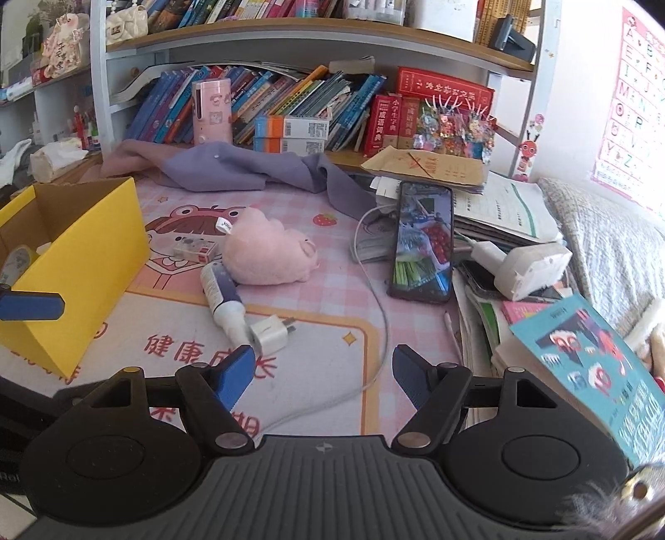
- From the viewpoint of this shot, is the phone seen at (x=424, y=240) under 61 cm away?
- Yes.
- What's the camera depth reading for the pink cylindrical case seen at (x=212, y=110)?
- 52.3 cm.
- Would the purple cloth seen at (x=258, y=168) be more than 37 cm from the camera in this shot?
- Yes.
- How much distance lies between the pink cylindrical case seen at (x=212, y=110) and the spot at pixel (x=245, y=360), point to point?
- 57.3 cm.
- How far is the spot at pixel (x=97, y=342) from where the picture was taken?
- 26.2 cm.
